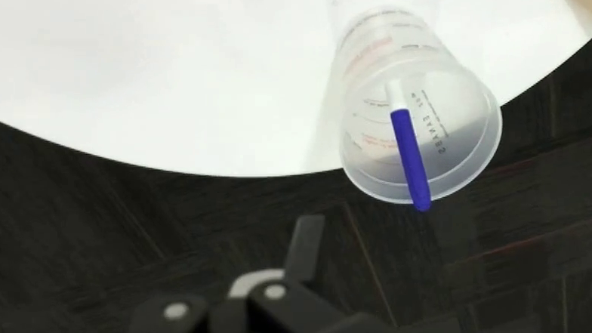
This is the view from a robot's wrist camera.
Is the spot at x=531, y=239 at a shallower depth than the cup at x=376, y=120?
No
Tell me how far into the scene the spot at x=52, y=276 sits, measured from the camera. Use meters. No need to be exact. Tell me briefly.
Estimated at 1.6 metres.
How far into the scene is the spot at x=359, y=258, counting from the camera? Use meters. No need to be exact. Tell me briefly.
The spot at x=359, y=258 sits about 1.6 metres away.
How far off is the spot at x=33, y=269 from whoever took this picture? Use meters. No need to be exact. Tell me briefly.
Roughly 1.5 metres from the viewpoint.
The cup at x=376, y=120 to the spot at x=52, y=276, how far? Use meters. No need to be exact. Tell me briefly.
Estimated: 1.4 metres.
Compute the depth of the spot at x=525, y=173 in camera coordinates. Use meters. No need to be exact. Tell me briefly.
Somewhere near 1.5 metres.
